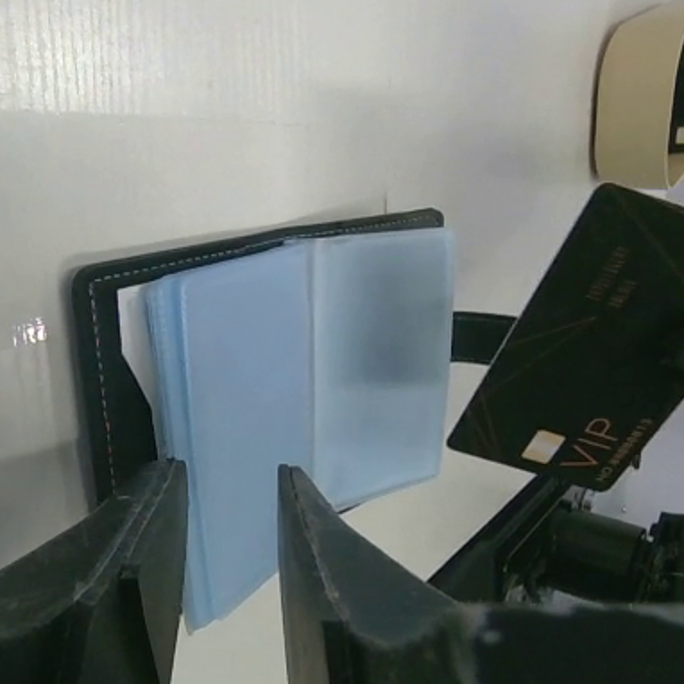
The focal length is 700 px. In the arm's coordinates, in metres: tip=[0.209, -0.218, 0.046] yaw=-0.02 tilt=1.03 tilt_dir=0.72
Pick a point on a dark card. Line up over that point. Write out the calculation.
Dark card: at (581, 387)
Spot straight below the gripper: (122, 437)
Error right in the image ≈ 0.108 m
Error up in the image ≈ 0.003 m
Image right, in the arm's axes = (cos(yaw), sin(yaw)) = (cos(-0.02), sin(-0.02)) = (1.000, -0.020)
Image up, in the arm's axes = (-sin(yaw), cos(yaw)) = (0.020, 1.000)
Move = error right * image right + error up * image up = 0.108 * (1.000, -0.020) + 0.003 * (0.020, 1.000) = (0.108, 0.001) m
Goal = tip + move = (0.209, -0.218) + (0.108, 0.001) = (0.317, -0.217) m
Length of the move = sqrt(0.108^2 + 0.001^2) = 0.108 m
Lined up before the move (within 0.02 m)? 0.108 >= 0.02, so no
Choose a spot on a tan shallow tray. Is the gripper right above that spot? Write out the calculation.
Tan shallow tray: at (645, 47)
Spot straight below the gripper: (122, 437)
Error right in the image ≈ 0.383 m
Error up in the image ≈ 0.145 m
Image right, in the arm's axes = (cos(yaw), sin(yaw)) = (cos(-0.02), sin(-0.02)) = (1.000, -0.020)
Image up, in the arm's axes = (-sin(yaw), cos(yaw)) = (0.020, 1.000)
Move = error right * image right + error up * image up = 0.383 * (1.000, -0.020) + 0.145 * (0.020, 1.000) = (0.386, 0.137) m
Goal = tip + move = (0.209, -0.218) + (0.386, 0.137) = (0.595, -0.081) m
Length of the move = sqrt(0.386^2 + 0.137^2) = 0.410 m
Lined up (within 0.02 m)? 0.410 >= 0.02, so no
